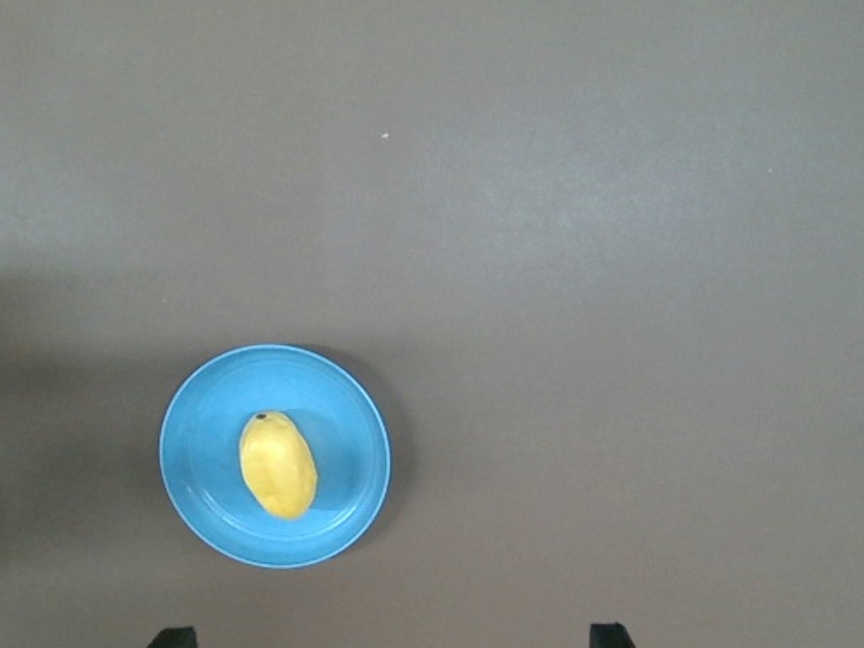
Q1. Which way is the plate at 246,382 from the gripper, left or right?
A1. From the hand's current position, the plate at 246,382 is to the left.

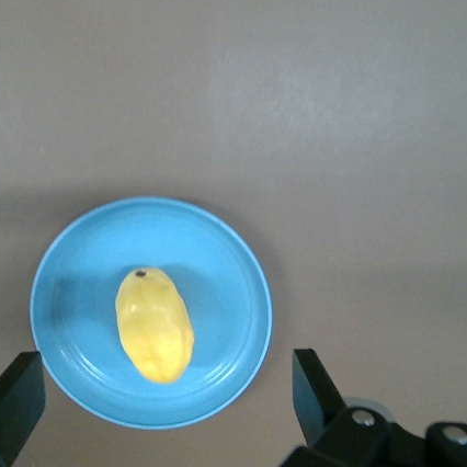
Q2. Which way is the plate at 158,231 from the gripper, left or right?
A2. From the hand's current position, the plate at 158,231 is to the left.

